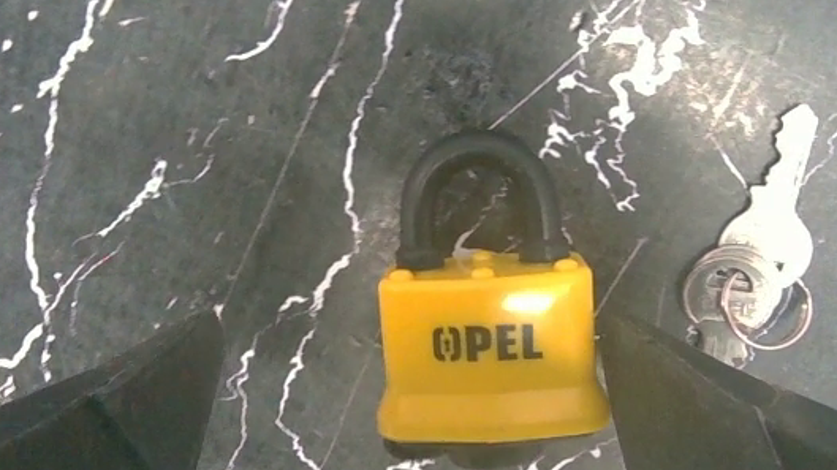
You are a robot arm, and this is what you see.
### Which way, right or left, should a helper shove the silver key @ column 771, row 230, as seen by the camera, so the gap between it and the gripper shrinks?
Left

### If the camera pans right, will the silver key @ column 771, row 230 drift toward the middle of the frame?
Yes

